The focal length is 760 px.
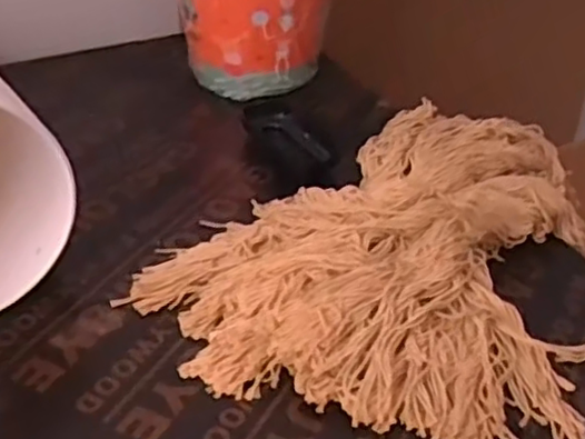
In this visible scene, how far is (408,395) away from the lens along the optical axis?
0.47 metres

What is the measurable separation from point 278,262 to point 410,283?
9.2 centimetres

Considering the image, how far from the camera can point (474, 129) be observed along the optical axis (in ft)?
2.08

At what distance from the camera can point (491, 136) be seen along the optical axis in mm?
628

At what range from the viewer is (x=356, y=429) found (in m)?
0.47

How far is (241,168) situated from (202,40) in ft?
0.55

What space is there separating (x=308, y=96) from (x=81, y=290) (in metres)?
0.36

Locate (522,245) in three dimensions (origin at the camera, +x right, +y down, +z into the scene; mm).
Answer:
(184, 20, 598)

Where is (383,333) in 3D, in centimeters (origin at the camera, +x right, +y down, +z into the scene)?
(5.9, 7.4, 48.9)

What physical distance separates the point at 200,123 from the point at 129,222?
0.17 meters

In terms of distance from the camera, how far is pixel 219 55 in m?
0.78

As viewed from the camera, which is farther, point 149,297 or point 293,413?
point 149,297

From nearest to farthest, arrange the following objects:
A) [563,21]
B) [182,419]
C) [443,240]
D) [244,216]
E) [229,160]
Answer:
[182,419], [443,240], [244,216], [229,160], [563,21]

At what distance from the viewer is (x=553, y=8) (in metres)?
1.24

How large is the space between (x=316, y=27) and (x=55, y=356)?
43.0cm

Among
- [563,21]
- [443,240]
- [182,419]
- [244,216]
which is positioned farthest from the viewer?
[563,21]

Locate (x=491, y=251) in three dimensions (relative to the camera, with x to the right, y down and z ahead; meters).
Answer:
(0.159, 0.026, 0.599)

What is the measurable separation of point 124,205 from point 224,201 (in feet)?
0.27

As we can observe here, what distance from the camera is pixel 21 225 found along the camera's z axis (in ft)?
1.86

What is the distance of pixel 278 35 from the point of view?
761 millimetres

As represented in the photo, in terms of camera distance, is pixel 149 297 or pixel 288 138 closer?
pixel 149 297

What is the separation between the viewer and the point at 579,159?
1242 mm

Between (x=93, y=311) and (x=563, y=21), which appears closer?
(x=93, y=311)
